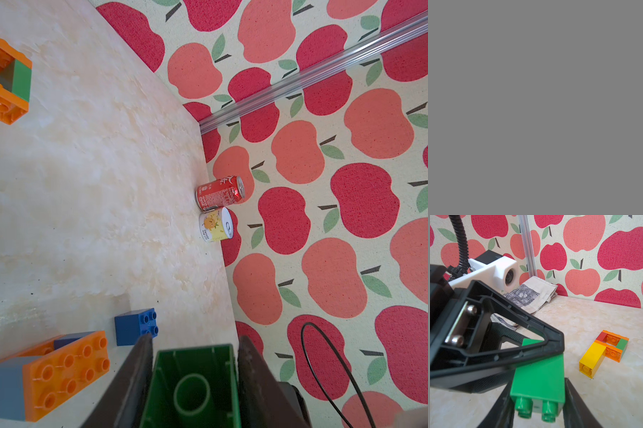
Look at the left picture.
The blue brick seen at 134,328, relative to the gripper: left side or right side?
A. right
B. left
B
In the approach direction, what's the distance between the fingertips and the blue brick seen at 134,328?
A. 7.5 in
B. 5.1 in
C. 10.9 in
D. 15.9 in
B
